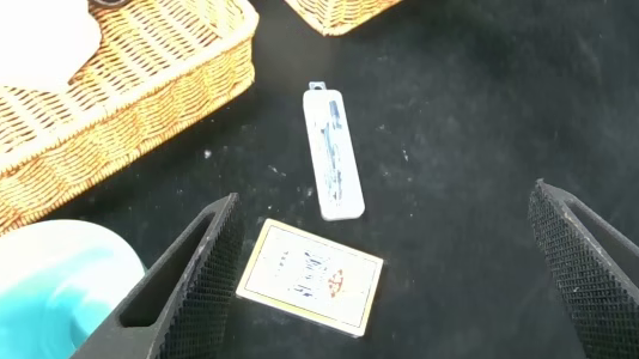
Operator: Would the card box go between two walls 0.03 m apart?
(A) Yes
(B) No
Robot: (B)
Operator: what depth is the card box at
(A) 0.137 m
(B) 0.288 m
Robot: (B)
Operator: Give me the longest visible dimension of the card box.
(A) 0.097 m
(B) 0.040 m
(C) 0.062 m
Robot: (A)
